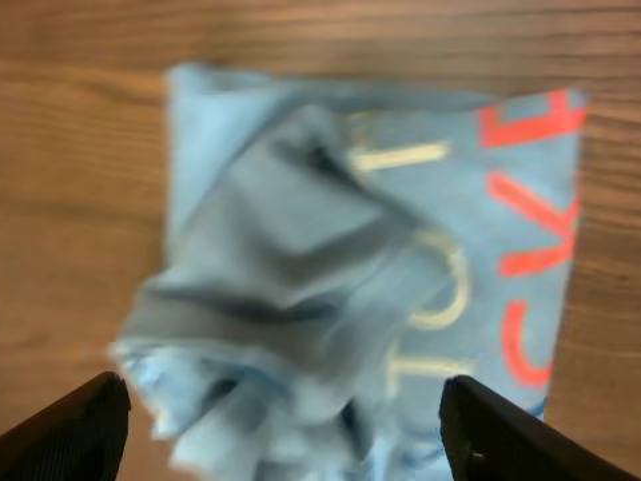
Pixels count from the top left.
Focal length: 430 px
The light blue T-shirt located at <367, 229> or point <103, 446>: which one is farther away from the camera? the light blue T-shirt located at <367, 229>
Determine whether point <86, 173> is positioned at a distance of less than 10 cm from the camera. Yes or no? no
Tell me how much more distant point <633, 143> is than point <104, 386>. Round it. 12 cm
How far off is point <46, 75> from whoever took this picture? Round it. 21 cm
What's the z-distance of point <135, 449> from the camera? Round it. 28 cm
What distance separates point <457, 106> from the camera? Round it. 20 cm
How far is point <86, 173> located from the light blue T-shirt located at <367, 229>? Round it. 16 cm
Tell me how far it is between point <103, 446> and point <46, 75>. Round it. 21 cm
